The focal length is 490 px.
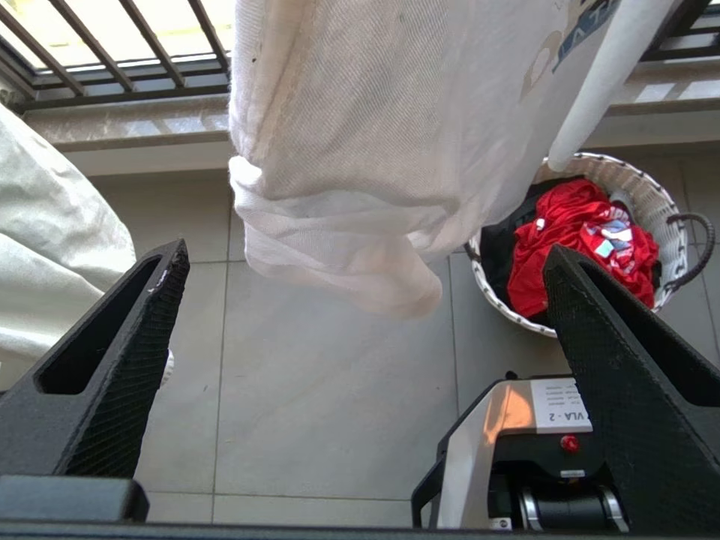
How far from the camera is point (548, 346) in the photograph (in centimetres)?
137.9

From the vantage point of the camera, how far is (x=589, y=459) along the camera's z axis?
1030mm

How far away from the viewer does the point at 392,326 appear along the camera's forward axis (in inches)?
56.52

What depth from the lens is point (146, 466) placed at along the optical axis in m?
1.37

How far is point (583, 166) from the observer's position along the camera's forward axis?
3.703 feet

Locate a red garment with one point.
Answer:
(564, 241)
